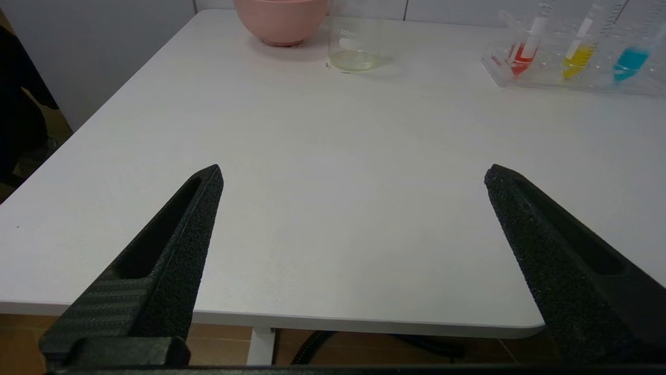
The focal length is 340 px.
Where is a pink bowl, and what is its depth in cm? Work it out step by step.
Position in the image: (281, 20)
Edge pixels: (242, 23), (322, 23)
Size in the image = 322 - 242 = 80 px
Physical size ~ 11.9 cm
Depth = focal length * physical size / size in the image = 340 * 11.9 / 80 = 50.6 cm
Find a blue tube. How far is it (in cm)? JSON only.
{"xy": [632, 55], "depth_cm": 44.9}
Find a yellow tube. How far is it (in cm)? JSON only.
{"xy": [579, 50], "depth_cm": 45.0}
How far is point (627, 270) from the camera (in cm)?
7.3
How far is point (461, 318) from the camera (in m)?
0.22
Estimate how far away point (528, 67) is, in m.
0.45
